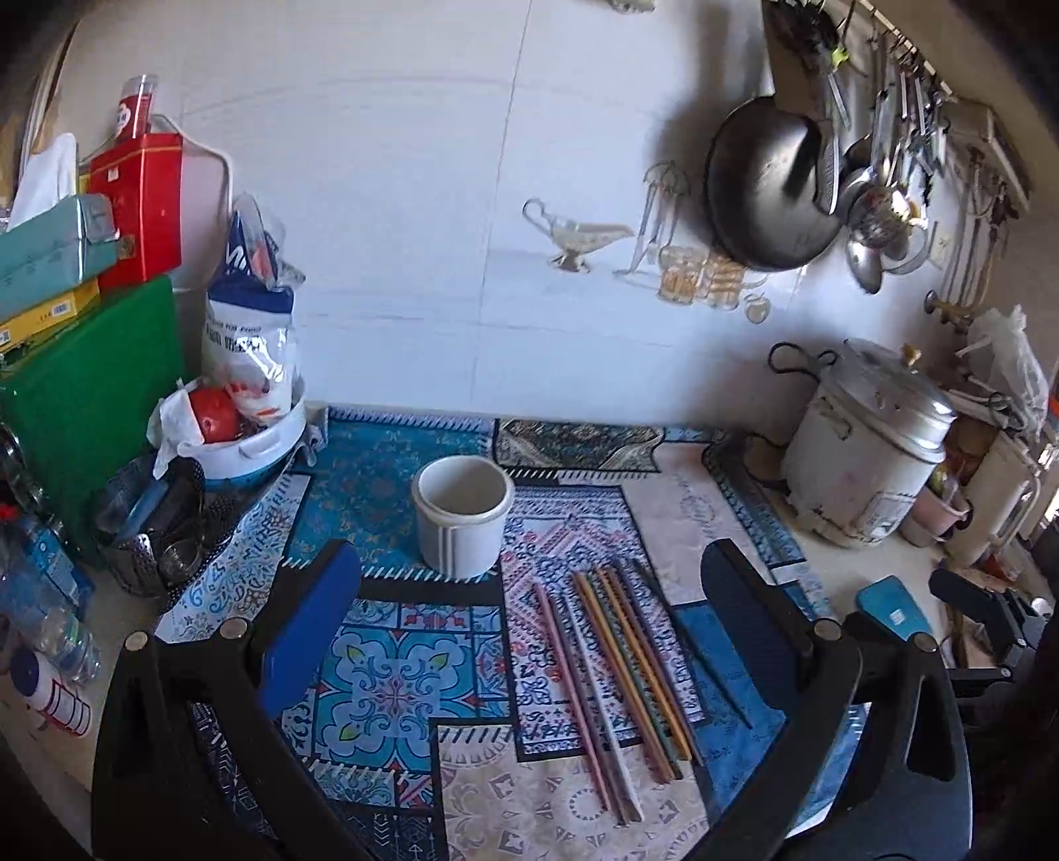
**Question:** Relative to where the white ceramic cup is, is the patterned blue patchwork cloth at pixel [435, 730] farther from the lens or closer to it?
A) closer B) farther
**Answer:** A

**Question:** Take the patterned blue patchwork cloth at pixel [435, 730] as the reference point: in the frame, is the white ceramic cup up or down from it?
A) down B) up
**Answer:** B

